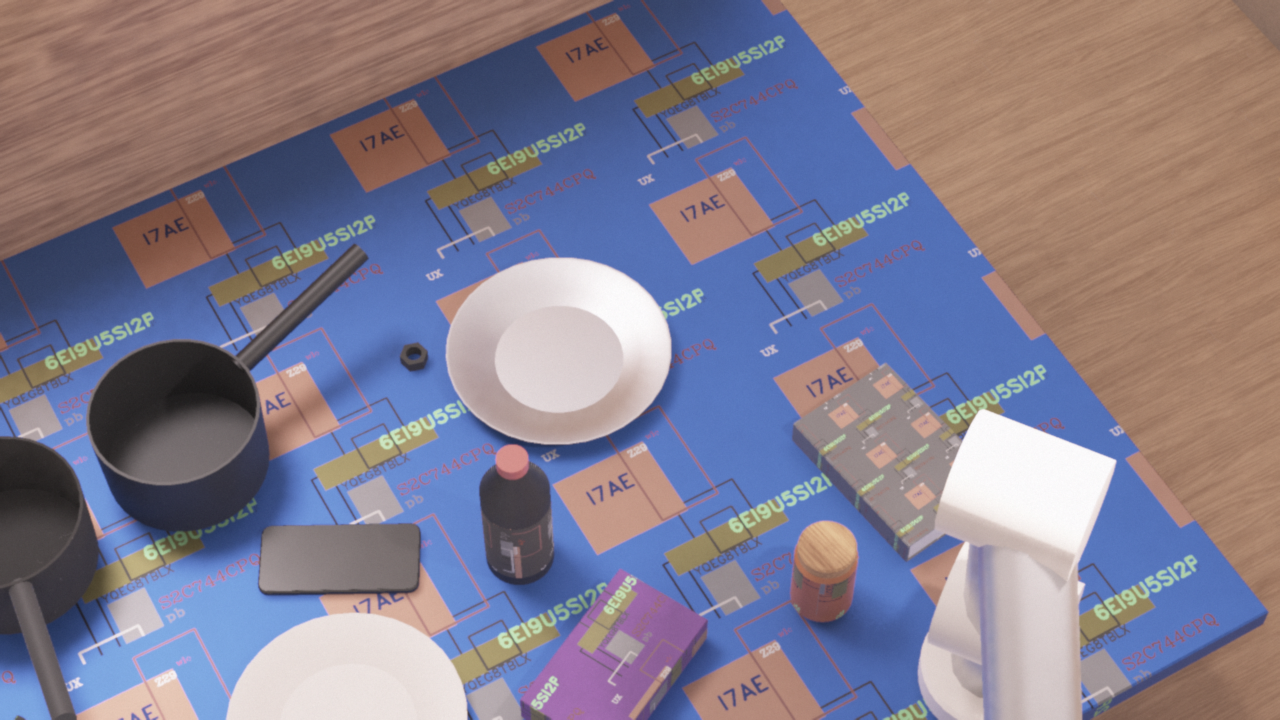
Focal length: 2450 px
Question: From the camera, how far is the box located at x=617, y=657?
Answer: 2.31 meters

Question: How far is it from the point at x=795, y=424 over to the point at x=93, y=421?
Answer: 0.70 meters

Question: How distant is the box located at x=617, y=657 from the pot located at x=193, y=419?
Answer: 0.52 meters

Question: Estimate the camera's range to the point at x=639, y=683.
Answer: 2.30 meters

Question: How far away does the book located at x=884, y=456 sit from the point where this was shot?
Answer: 2.44 meters

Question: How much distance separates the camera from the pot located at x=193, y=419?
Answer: 2.50 meters

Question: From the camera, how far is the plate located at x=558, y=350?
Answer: 2.55 meters

